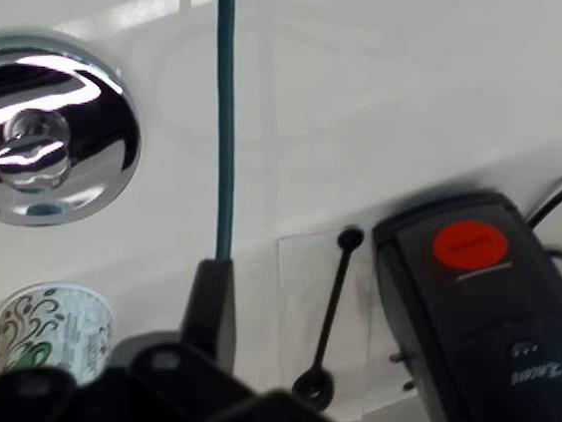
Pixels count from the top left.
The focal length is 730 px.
the surface at column 150, row 381 compared to the black spoon at column 329, row 314, nearer - the surface at column 150, row 381
closer one (the surface at column 98, row 34, the surface at column 341, row 330) - the surface at column 98, row 34
the chrome lid at column 30, row 127 observed depth - 44.7cm
more distant: the surface at column 426, row 241 or the surface at column 300, row 0 - the surface at column 426, row 241
distance between the chrome lid at column 30, row 127 and the black spoon at column 329, row 314 - 29.6cm
distance the surface at column 486, row 381 to the surface at column 426, row 241 - 11.9cm
range to the surface at column 336, row 76 - 49.3cm
3D distance between the surface at column 150, row 381 and the surface at column 98, row 34 - 36.6cm
